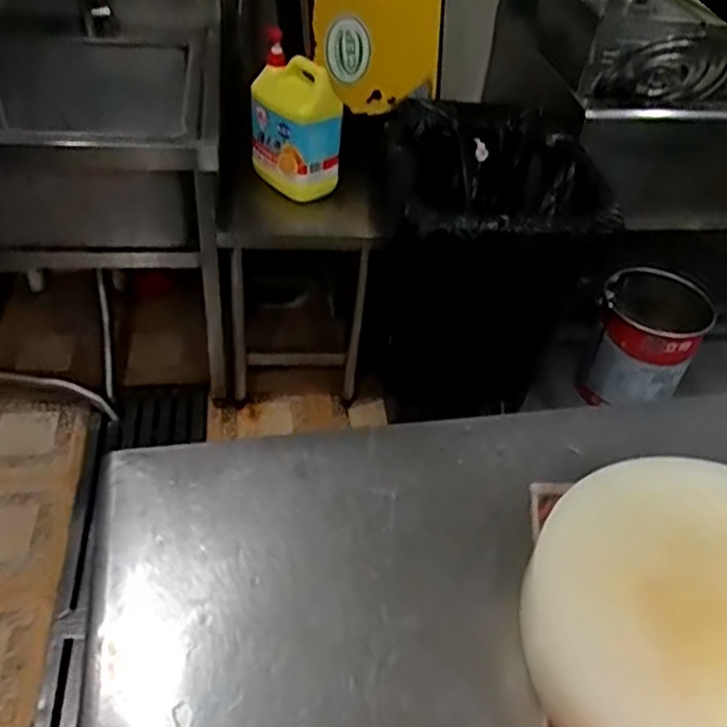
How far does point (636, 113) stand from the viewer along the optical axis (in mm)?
1808

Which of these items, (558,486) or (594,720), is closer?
(594,720)

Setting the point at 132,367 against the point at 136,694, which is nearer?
the point at 136,694

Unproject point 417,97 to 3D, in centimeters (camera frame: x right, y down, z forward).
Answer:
(13.4, -66.2, 178.3)

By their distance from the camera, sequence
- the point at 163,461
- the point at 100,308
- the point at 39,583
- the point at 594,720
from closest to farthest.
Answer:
the point at 594,720 < the point at 163,461 < the point at 39,583 < the point at 100,308

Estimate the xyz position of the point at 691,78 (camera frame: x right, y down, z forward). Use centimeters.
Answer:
(80.0, -69.6, 174.3)

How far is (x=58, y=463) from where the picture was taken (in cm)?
168.7

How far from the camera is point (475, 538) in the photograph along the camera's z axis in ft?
2.520

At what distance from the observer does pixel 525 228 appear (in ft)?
4.615

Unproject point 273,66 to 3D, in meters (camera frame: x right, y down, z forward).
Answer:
(-0.193, -0.636, 1.541)

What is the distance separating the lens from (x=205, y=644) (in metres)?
0.671

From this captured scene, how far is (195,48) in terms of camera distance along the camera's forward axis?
1772 mm

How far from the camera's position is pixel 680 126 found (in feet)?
6.063

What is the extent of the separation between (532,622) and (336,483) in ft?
0.820

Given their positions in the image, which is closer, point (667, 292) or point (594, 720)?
point (594, 720)

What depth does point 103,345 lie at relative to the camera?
2.090m

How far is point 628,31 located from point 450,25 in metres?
0.565

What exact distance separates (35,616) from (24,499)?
0.909 feet

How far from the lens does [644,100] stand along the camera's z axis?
5.848 ft

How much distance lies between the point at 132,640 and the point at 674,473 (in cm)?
56.2

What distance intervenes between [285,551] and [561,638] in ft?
0.918

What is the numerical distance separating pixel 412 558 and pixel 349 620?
9.6 centimetres

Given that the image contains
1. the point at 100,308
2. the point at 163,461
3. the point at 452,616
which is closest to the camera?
the point at 452,616
